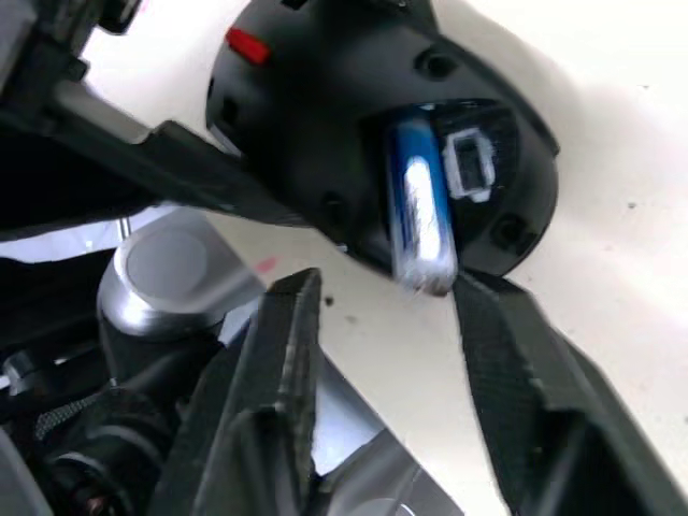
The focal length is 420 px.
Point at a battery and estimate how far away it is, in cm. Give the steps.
Position in the image: (416, 205)
Endpoints: (408, 116), (428, 292)
Size in pixels = sqrt((428 - 408)**2 + (292 - 116)**2) = 177 px
Physical size ~ 4.3 cm
Distance from the camera = focal length * physical size / size in pixels = 420 * 4.3 / 177 = 10.2 cm
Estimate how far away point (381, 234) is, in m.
0.105
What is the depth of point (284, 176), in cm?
11.3
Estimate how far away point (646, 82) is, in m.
0.096
